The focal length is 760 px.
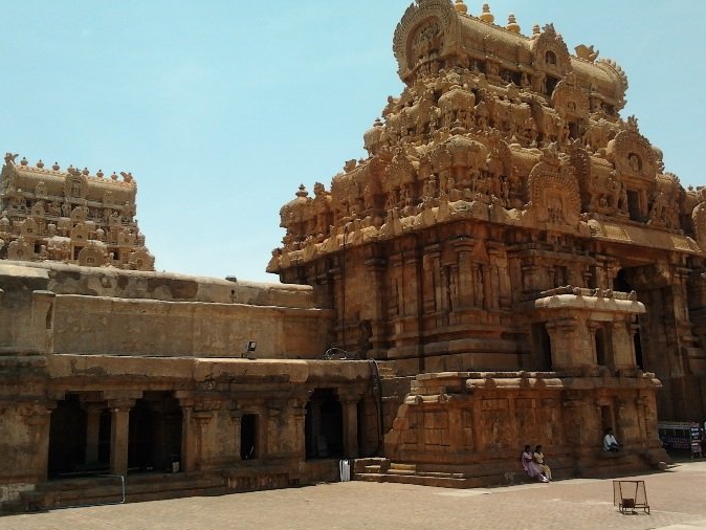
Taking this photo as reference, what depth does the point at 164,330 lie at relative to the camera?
2381 cm

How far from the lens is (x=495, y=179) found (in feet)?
93.0

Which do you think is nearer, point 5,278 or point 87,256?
point 5,278

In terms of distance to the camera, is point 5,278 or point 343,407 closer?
point 5,278

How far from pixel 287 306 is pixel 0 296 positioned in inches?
421

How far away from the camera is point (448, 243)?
1055 inches

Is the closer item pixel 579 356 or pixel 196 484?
pixel 196 484

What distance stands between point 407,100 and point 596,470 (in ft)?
56.8

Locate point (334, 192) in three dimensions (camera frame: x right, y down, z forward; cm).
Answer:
(-79, -317, 3310)

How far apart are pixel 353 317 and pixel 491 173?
26.3 ft

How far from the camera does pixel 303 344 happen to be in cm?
2792

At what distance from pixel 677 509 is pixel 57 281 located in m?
17.4

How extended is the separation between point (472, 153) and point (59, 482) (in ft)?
56.4

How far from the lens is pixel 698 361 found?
32828mm

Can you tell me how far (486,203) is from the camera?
27.0m

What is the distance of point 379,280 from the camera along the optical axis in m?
30.0

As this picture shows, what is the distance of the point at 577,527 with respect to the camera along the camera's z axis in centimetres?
1406

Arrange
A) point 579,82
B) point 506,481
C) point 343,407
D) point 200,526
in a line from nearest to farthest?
point 200,526
point 506,481
point 343,407
point 579,82

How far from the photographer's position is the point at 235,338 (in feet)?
83.6

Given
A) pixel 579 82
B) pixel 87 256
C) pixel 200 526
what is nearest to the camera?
pixel 200 526

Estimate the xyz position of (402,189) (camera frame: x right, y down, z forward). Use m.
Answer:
(1.94, -2.96, 29.53)

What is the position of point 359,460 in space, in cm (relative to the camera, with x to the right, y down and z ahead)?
(22, 615, 2413)

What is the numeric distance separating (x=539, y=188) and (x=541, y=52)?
9.41 m
